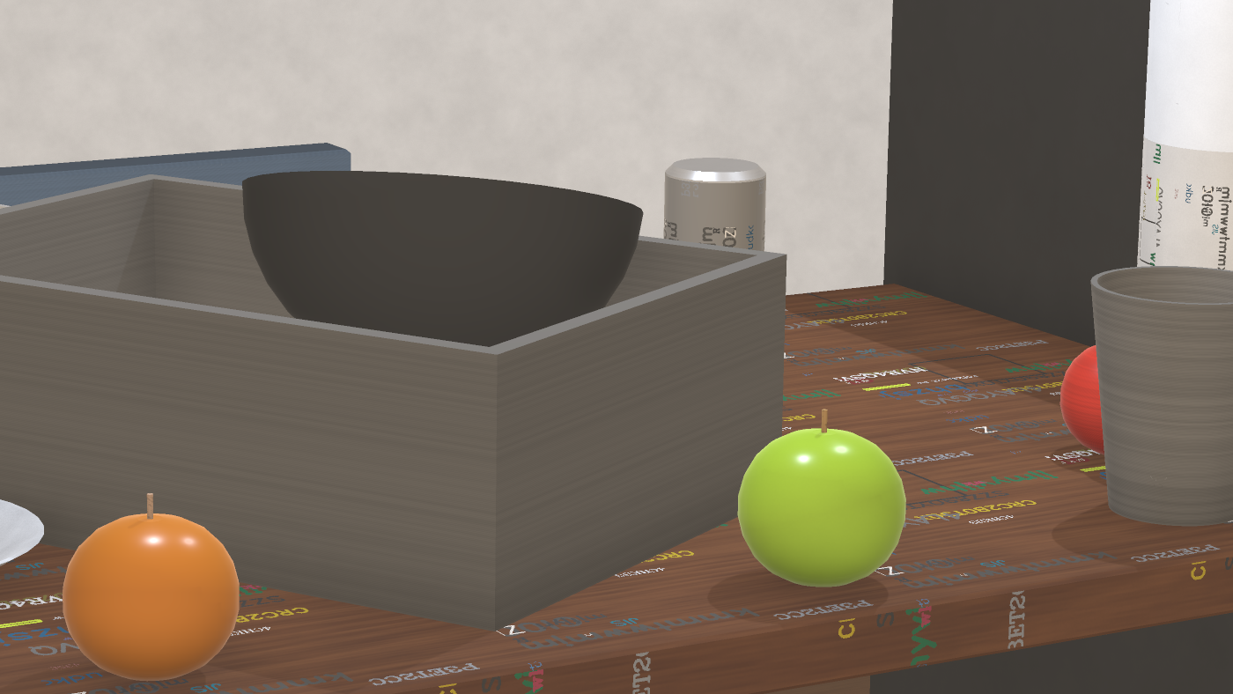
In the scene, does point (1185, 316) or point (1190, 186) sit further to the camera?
point (1190, 186)

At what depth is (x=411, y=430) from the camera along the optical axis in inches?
58.62

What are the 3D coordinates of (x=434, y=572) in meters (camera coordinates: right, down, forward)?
(-0.077, 0.096, 1.497)

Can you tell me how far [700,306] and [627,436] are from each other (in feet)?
0.265

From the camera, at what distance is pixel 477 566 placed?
4.871 ft

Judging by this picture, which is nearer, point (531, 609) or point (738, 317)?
point (531, 609)

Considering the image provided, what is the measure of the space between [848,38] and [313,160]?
3.125 ft

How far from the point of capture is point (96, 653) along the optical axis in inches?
54.91

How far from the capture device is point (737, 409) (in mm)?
1655

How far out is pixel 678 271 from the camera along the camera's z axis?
1.699m

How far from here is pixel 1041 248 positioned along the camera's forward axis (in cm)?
207.4

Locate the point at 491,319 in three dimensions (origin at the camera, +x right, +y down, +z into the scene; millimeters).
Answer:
(-56, -13, 1590)

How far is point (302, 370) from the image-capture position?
151.2 cm

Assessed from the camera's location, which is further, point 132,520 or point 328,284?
point 328,284

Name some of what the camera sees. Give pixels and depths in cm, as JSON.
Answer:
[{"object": "cup", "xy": [1166, 392], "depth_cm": 164.5}]

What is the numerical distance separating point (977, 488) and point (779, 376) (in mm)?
119

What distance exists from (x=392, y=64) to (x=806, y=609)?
9.205ft

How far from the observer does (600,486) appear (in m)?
1.550
